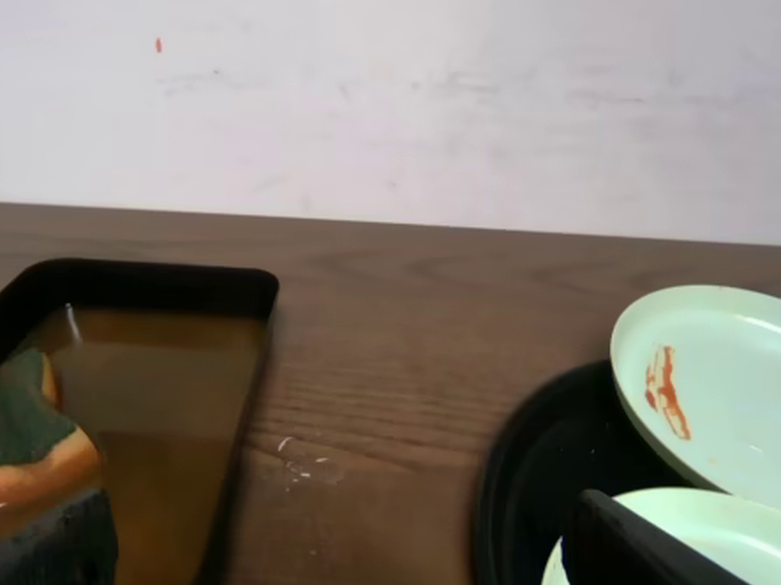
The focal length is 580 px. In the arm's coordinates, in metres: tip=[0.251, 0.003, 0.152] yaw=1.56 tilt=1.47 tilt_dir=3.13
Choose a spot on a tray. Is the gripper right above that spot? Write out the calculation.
Tray: pixel (549, 460)
Going straight down, the gripper lands: below the picture
Gap right in the picture ≈ 0.125 m
Gap up in the picture ≈ 0.172 m
Picture right, in the arm's axes = (cos(yaw), sin(yaw)) = (cos(1.56), sin(1.56)) = (0.011, 1.000)
Picture up, in the arm's axes = (-sin(yaw), cos(yaw)) = (-1.000, 0.011)
Move = gap right × picture right + gap up × picture up = 0.125 × (0.011, 1.000) + 0.172 × (-1.000, 0.011) = (-0.171, 0.127) m
New position = tip + move = (0.251, 0.003) + (-0.171, 0.127) = (0.080, 0.130) m
Distance to move = √((-0.171)² + 0.127²) = 0.213 m
Lined up (within 0.02 m)? 0.213 ≥ 0.02, so no
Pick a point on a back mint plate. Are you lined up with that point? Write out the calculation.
Back mint plate: pixel (769, 397)
Going straight down, the gripper lands: below the picture
Gap right in the picture ≈ 0.273 m
Gap up in the picture ≈ 0.214 m
Picture right, in the arm's axes = (cos(yaw), sin(yaw)) = (cos(1.56), sin(1.56)) = (0.011, 1.000)
Picture up, in the arm's axes = (-sin(yaw), cos(yaw)) = (-1.000, 0.011)
Move = gap right × picture right + gap up × picture up = 0.273 × (0.011, 1.000) + 0.214 × (-1.000, 0.011) = (-0.211, 0.275) m
New position = tip + move = (0.251, 0.003) + (-0.211, 0.275) = (0.040, 0.278) m
Distance to move = √((-0.211)² + 0.275²) = 0.347 m
Lined up (within 0.02 m)? 0.347 ≥ 0.02, so no
